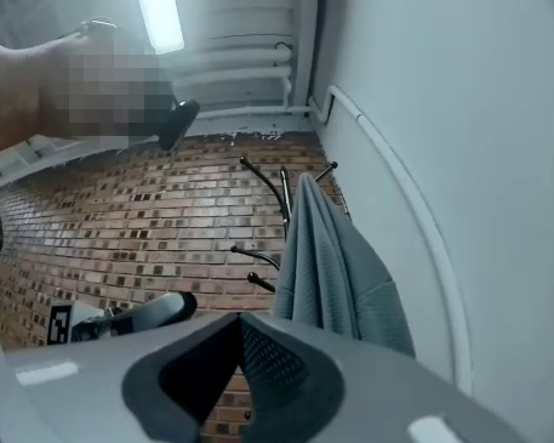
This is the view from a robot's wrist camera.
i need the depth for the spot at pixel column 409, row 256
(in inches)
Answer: The depth is 21.5 inches.
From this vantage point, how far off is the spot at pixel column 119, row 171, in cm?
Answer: Its depth is about 95.9 centimetres.
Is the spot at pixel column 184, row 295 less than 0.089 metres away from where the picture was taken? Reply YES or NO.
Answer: NO
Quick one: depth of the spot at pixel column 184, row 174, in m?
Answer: It's roughly 0.982 metres from the lens.
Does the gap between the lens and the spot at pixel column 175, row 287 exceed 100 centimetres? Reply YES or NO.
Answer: NO
